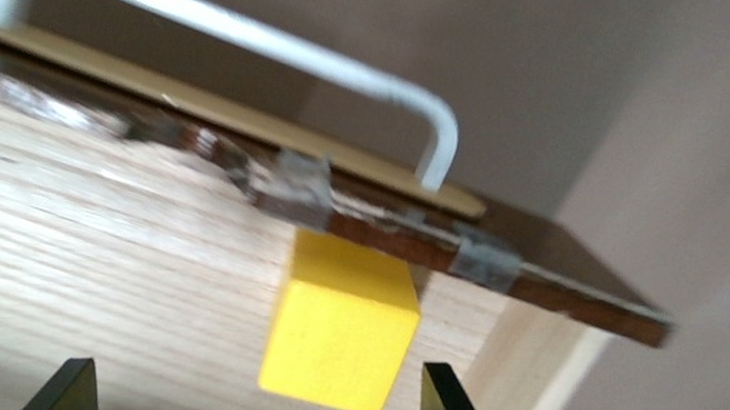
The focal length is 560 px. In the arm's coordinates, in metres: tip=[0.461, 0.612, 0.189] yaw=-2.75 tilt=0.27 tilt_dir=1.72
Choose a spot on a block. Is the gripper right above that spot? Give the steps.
Block: at (349, 315)
Going straight down, the gripper lands at: (279, 286)
Gap right in the picture: about 0.027 m
Gap up in the picture: about -0.006 m
Picture right, in the arm's axes = (cos(yaw), sin(yaw)) = (cos(-2.75), sin(-2.75)) = (-0.924, -0.382)
Picture up, in the arm's axes = (-sin(yaw), cos(yaw)) = (0.382, -0.924)
Move = gap right * picture right + gap up * picture up = 0.027 * (-0.924, -0.382) + (-0.006) * (0.382, -0.924) = (-0.027, -0.005) m
Goal = tip + move = (0.461, 0.612) + (-0.027, -0.005) = (0.434, 0.607) m
Length of the move = sqrt((-0.027)^2 + (-0.005)^2) = 0.027 m
Lined up (within 0.02 m)? 0.027 >= 0.02, so no
